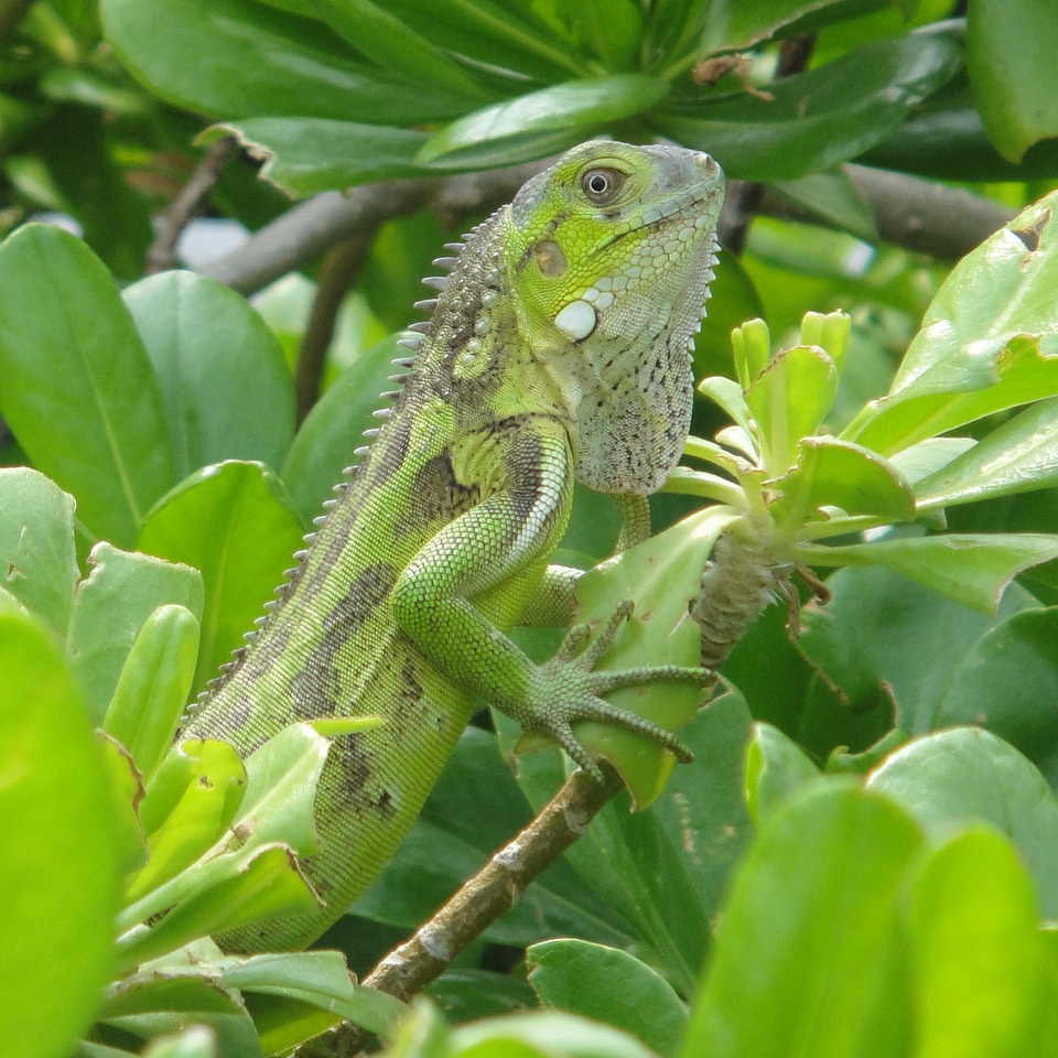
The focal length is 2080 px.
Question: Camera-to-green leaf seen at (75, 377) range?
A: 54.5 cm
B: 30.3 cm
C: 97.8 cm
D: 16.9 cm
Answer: A

